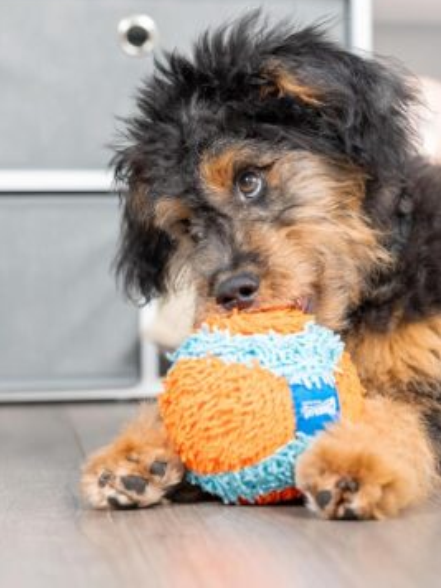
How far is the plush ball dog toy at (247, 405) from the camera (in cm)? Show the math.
Endpoints: (157, 401), (361, 400)
Real size ≈ 27.3 cm
Size in pixels = √((361 - 157)² + (401 - 400)²) = 204 px
Focal length ≈ 1320 px
Depth = focal length × real size / size in pixels = 1320 × 27.3 / 204 = 176.6 cm
